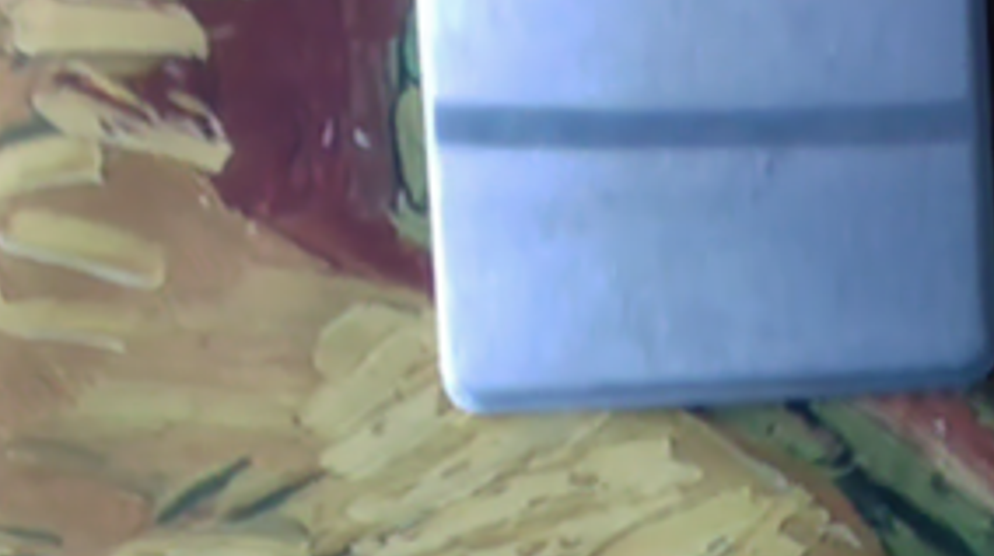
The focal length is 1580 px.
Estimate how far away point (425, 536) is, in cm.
30.1
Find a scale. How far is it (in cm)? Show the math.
Location: (708, 106)
Edge pixels: (428, 116), (984, 88)
Size in pixels = √((984 − 428)² + (116 − 88)²) = 557 px
Physical size ≈ 9.9 cm
Depth = focal length × physical size / size in pixels = 1580 × 9.9 / 557 = 28.1 cm
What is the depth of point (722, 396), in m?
0.28
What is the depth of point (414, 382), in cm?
30.0
